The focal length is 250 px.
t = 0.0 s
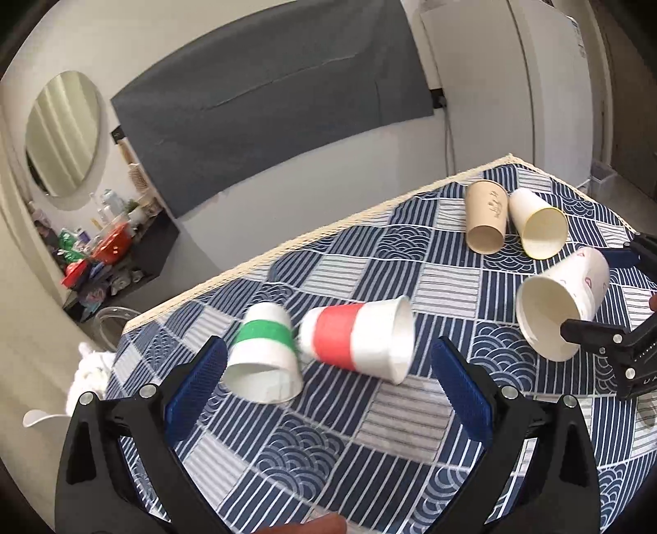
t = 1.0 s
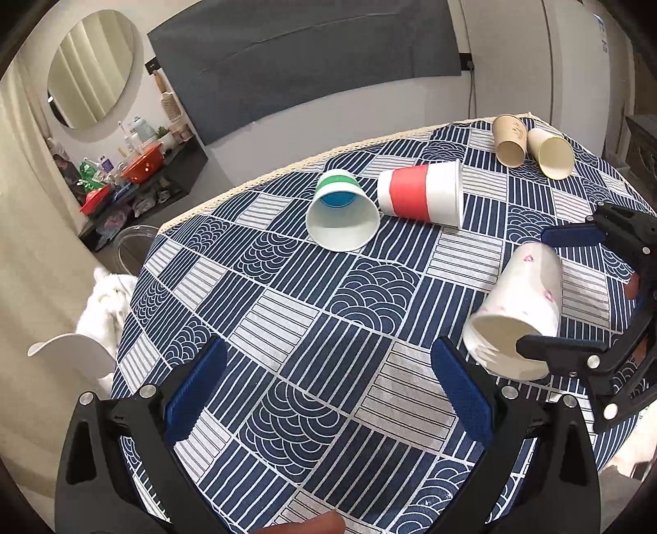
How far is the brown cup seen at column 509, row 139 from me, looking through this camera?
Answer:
The brown cup seen at column 509, row 139 has a depth from the camera of 0.266 m.
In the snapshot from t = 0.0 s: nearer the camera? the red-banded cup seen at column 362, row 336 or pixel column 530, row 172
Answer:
Between the red-banded cup seen at column 362, row 336 and pixel column 530, row 172, the one closer to the camera is the red-banded cup seen at column 362, row 336.
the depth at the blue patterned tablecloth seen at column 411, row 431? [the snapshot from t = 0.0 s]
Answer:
The picture puts the blue patterned tablecloth seen at column 411, row 431 at a depth of 0.171 m.
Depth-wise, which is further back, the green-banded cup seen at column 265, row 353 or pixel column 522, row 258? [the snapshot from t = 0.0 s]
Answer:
Seen from the camera, of the green-banded cup seen at column 265, row 353 and pixel column 522, row 258 the further one is pixel column 522, row 258.
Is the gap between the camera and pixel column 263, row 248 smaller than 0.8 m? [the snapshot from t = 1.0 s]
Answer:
Yep.
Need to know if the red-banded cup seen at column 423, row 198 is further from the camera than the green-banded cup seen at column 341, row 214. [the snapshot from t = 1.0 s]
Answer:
Nope.
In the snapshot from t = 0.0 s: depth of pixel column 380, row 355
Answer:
Looking through the camera, pixel column 380, row 355 is about 0.175 m away.
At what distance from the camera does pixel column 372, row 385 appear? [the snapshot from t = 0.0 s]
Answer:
Looking through the camera, pixel column 372, row 385 is about 0.215 m away.
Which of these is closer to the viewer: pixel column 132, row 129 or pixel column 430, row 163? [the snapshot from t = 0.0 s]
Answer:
Between pixel column 132, row 129 and pixel column 430, row 163, the one more in the foreground is pixel column 132, row 129.
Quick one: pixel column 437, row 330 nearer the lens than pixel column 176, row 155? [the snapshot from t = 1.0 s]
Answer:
Yep.
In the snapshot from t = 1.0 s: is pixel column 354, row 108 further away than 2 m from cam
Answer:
Nope.
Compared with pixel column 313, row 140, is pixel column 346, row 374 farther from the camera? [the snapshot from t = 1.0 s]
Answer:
Nope.
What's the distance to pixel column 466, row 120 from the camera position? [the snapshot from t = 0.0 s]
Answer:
Pixel column 466, row 120 appears at a camera distance of 0.767 m.
